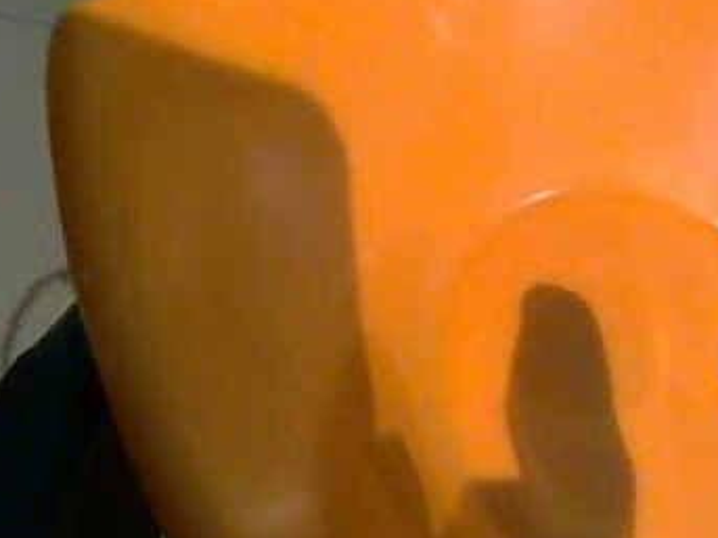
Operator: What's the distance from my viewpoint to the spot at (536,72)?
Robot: around 14.4 centimeters
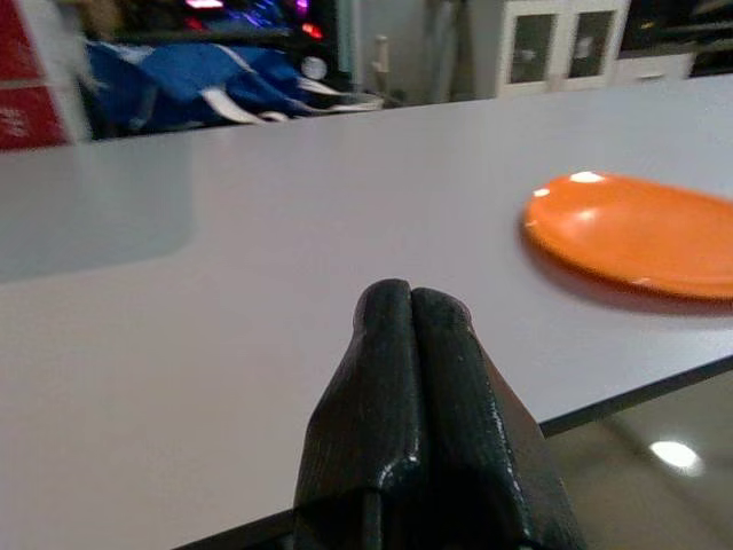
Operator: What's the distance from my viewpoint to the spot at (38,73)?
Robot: around 68.3 centimeters
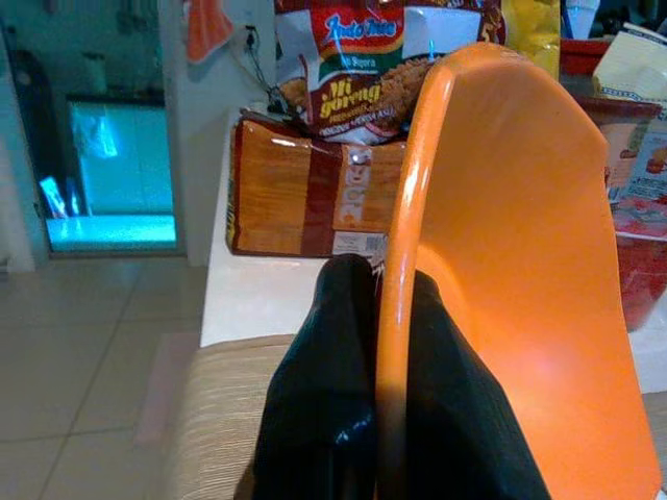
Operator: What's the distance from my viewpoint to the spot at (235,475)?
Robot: around 17.8 centimeters
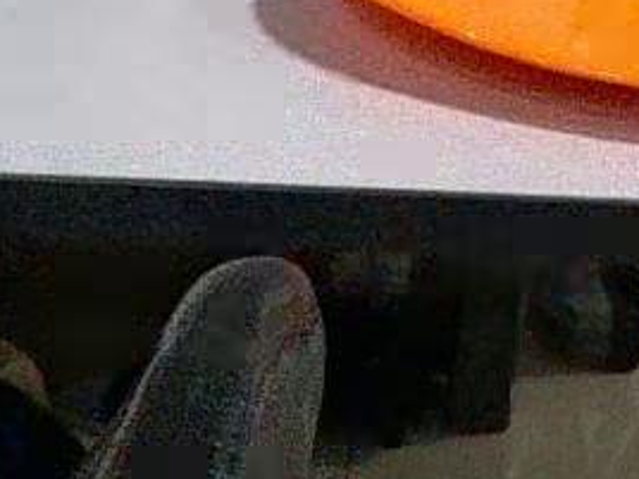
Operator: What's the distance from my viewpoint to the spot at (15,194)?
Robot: around 21.6 centimeters
